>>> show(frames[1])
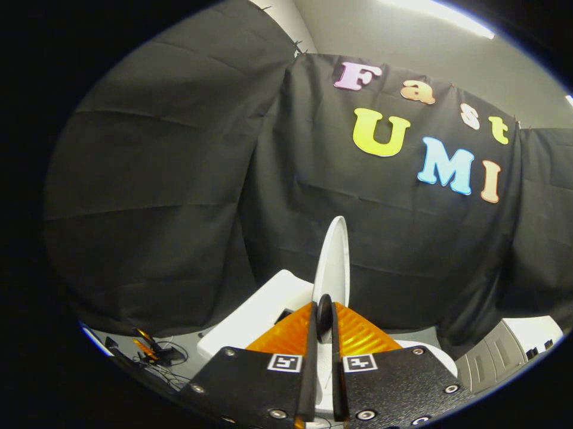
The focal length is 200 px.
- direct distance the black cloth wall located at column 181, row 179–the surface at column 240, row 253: 589mm
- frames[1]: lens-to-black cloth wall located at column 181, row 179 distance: 749mm
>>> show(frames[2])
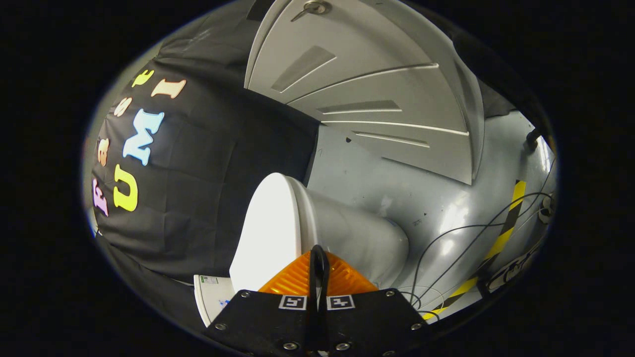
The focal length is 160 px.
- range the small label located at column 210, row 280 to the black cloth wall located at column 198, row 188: 628mm
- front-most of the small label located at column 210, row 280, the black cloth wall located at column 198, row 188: the small label
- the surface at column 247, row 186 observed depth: 913mm
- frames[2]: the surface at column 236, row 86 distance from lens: 780mm
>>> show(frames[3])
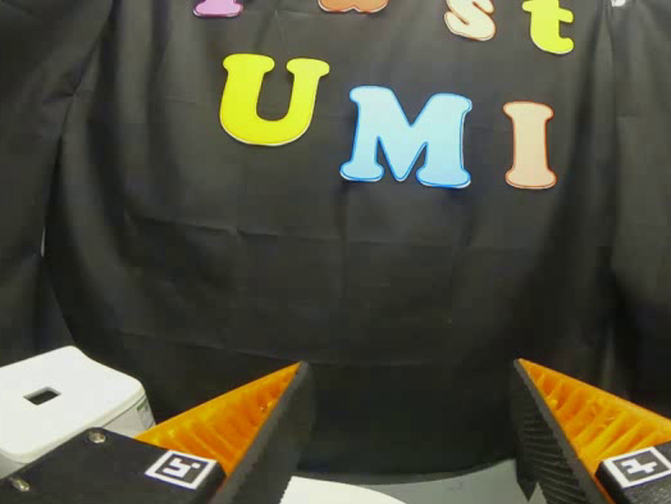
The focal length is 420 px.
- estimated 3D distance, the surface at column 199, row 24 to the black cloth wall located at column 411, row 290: 1202mm
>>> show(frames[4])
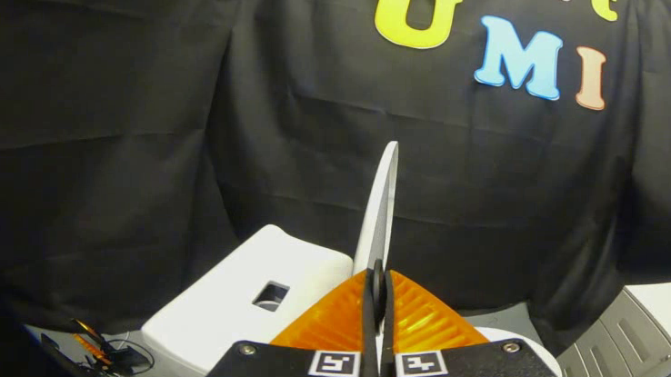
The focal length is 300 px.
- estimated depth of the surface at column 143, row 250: 811mm
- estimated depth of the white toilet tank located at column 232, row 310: 307mm
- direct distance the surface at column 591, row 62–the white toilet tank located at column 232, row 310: 1496mm
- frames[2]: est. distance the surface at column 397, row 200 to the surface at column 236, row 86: 1184mm
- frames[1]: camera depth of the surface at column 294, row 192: 1039mm
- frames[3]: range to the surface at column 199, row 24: 1181mm
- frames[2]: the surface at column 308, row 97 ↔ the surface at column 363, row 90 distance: 143mm
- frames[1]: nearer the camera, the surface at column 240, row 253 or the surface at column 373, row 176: the surface at column 373, row 176
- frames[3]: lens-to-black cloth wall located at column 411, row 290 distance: 1125mm
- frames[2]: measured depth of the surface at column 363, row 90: 172mm
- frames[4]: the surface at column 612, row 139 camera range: 866mm
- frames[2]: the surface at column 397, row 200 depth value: 469mm
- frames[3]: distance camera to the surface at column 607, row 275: 1082mm
